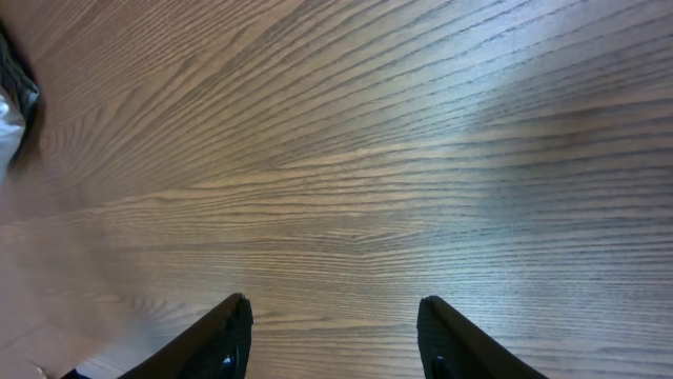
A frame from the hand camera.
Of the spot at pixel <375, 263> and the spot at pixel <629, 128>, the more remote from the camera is the spot at pixel <375, 263>.
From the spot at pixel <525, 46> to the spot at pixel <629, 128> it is 7 centimetres.
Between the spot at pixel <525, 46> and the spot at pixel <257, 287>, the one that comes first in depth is the spot at pixel <525, 46>.
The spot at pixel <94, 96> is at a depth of 42 centimetres.
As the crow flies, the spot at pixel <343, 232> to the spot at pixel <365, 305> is 8 centimetres.
